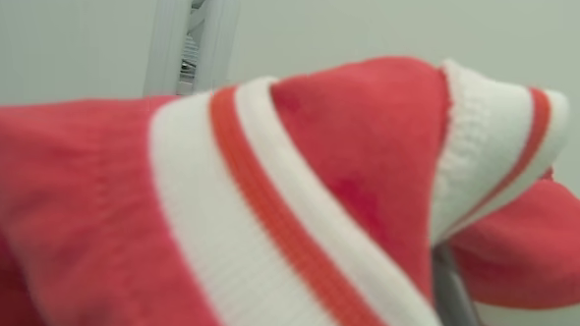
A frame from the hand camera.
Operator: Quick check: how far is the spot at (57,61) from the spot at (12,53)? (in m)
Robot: 0.042
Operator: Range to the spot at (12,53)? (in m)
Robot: 0.549
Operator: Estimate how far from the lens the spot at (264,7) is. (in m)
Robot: 0.605
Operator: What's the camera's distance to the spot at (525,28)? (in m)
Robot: 0.700
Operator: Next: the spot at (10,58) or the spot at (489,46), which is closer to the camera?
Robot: spot at (10,58)
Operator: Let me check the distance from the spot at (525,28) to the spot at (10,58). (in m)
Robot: 0.682
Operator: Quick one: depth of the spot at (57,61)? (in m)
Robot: 0.560
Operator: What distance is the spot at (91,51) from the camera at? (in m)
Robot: 0.567
